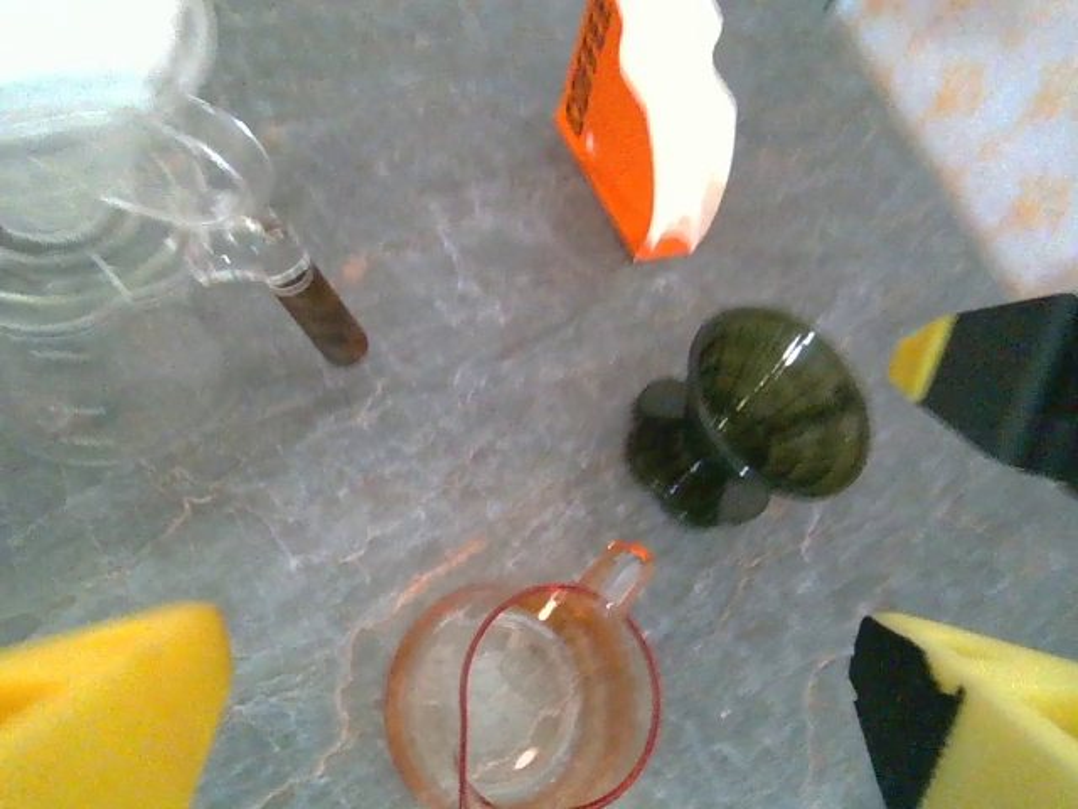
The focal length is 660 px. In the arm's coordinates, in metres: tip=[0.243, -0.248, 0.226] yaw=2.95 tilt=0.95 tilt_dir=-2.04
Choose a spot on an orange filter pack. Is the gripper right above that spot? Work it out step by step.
Orange filter pack: pixel (645, 117)
Spot straight below the gripper: (361, 700)
Offset right in the picture ≈ 0.119 m
Offset up in the picture ≈ 0.304 m
Picture right, in the arm's axes = (cos(yaw), sin(yaw)) = (cos(2.95), sin(2.95)) = (-0.982, 0.190)
Picture up, in the arm's axes = (-sin(yaw), cos(yaw)) = (-0.190, -0.982)
Move = offset right × picture right + offset up × picture up = 0.119 × (-0.982, 0.190) + 0.304 × (-0.190, -0.982) = (-0.175, -0.276) m
Goal = tip + move = (0.243, -0.248) + (-0.175, -0.276) = (0.068, -0.524) m
Distance to move = √((-0.175)² + (-0.276)²) = 0.327 m
Lined up (within 0.02 m)? 0.327 ≥ 0.02, so no
